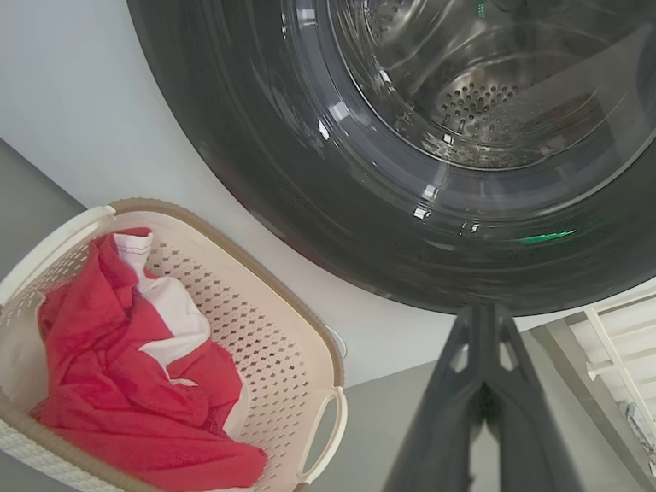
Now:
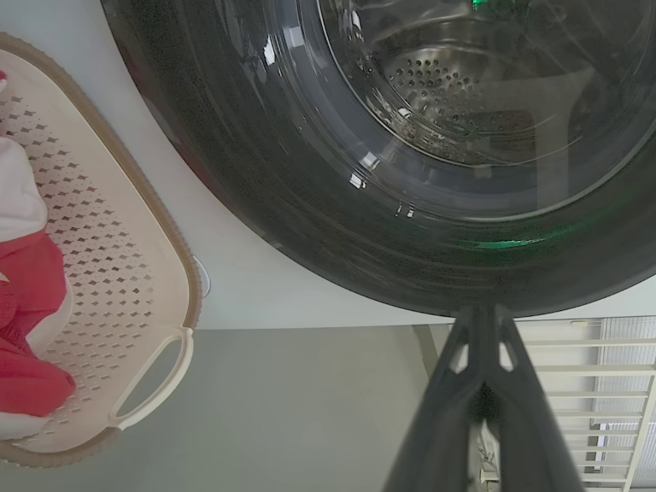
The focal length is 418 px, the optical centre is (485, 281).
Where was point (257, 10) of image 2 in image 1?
[303, 100]
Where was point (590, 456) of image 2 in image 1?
out of view
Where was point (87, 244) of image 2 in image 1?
[246, 341]
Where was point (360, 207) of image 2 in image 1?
[442, 237]
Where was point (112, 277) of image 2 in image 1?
[271, 361]
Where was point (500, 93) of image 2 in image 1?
[530, 86]
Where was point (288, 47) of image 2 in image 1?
[336, 121]
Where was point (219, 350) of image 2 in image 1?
[370, 402]
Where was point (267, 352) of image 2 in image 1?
[411, 394]
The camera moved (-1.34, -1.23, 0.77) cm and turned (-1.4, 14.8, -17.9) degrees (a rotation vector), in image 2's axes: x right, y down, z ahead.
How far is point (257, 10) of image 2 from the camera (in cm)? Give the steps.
Same point in image 1: (303, 100)
Lens distortion: too large to triangulate
Depth: about 30.4 cm
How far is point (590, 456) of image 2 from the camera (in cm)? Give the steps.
Same point in image 1: out of view, so can't triangulate
Depth: about 267.2 cm
